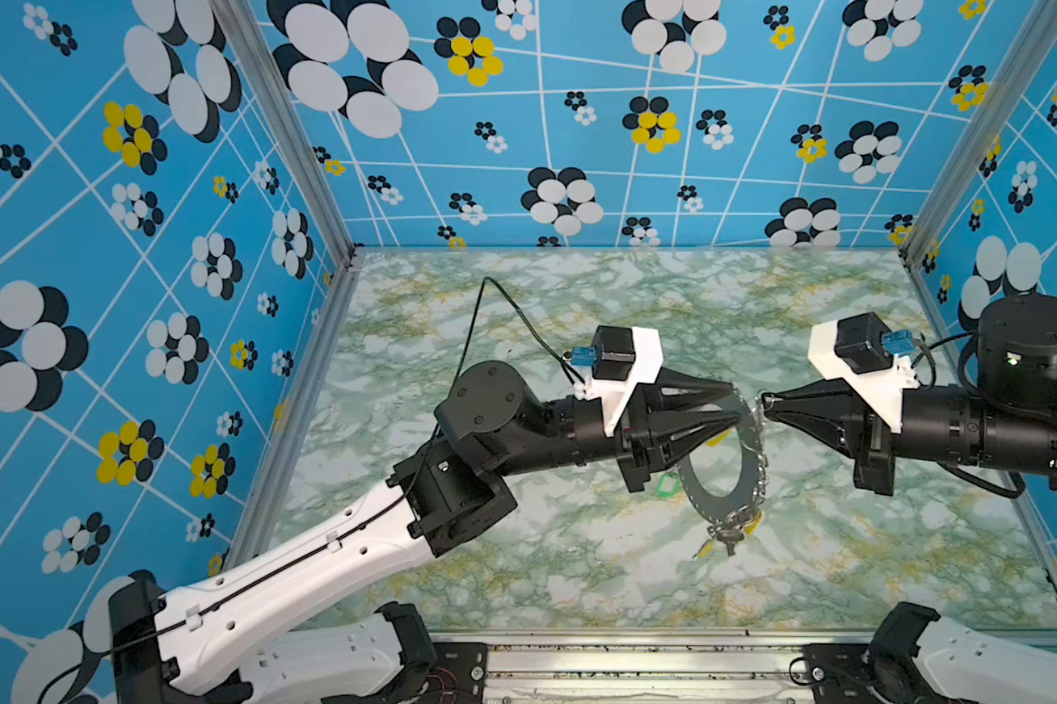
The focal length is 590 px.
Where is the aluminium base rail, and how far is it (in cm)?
(610, 701), 73.5 cm
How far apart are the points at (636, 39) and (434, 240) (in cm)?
58.7
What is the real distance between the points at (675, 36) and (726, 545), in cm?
74.9
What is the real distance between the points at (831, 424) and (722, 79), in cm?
69.8
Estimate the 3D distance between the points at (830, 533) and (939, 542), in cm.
15.2
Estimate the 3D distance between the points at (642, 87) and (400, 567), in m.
0.812
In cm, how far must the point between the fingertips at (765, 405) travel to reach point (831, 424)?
6.4
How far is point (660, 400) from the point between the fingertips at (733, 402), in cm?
6.5
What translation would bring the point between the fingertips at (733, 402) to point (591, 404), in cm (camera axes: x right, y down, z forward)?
-11.7, -0.3, -2.4
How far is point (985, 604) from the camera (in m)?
0.801
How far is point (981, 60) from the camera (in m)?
0.942
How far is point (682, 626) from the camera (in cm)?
79.0
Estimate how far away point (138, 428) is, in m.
0.721
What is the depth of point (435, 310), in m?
1.135
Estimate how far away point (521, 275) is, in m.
1.188
